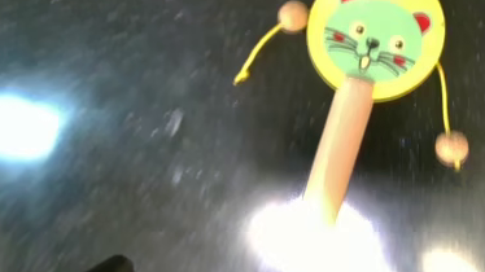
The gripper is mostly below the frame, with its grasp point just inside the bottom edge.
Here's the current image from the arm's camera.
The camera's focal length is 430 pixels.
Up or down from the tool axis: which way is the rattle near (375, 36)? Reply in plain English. To aim directly at the rattle near (375, 36), the end effector must shift, in its own frame, up.
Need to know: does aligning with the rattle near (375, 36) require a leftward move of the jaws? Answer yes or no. no
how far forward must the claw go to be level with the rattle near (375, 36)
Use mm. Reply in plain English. Along the tool axis, the rattle near (375, 36) sits beyond the tool tip by 80mm.
